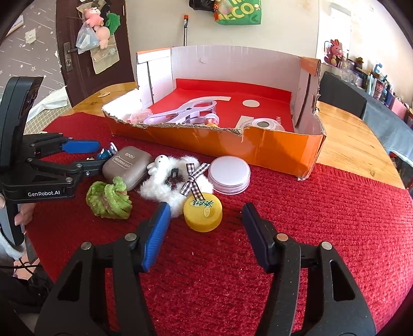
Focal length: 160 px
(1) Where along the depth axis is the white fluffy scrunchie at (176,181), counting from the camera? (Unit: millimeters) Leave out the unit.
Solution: 134
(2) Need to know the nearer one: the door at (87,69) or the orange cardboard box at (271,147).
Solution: orange cardboard box
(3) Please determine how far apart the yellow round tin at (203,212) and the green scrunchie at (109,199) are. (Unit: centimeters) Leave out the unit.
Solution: 7
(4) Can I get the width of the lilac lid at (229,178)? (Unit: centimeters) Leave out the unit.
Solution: 4
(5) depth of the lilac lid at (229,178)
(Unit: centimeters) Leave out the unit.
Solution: 14
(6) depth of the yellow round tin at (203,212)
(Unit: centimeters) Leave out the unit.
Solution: 11
